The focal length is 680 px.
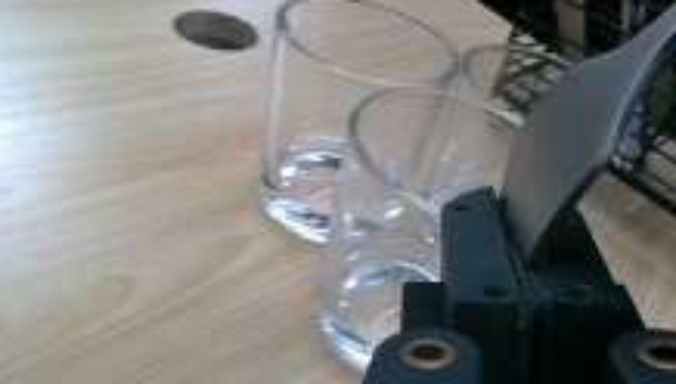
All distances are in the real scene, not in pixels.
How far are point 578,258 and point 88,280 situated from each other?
206 millimetres

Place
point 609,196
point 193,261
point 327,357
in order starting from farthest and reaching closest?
1. point 609,196
2. point 193,261
3. point 327,357

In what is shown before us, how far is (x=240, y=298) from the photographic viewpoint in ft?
0.858

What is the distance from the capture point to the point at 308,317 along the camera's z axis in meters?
0.261

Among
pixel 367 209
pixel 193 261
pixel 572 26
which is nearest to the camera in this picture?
pixel 367 209

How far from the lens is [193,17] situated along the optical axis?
0.430 metres

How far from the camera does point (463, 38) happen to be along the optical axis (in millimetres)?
499

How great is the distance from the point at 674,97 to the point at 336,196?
8.61 inches

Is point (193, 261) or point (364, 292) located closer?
point (364, 292)

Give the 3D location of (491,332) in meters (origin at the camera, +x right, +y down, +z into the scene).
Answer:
(0.019, 0.017, 0.079)

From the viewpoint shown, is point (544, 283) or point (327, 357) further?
point (327, 357)

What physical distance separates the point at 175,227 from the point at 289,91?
7.5 centimetres

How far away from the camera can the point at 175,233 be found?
0.922 ft

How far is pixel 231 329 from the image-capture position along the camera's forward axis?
0.249 metres

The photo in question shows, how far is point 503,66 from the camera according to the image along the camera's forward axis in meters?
0.293

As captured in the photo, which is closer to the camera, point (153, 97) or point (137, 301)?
point (137, 301)

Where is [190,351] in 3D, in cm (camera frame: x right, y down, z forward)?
(-4.9, 5.5, 23.8)

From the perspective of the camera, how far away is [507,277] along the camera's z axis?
85 mm

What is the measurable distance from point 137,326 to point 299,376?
5.8 cm

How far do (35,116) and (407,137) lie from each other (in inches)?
6.86

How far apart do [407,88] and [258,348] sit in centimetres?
10.6

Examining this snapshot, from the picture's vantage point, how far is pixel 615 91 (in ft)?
0.266

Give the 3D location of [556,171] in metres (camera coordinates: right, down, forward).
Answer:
(0.030, -0.003, 0.090)
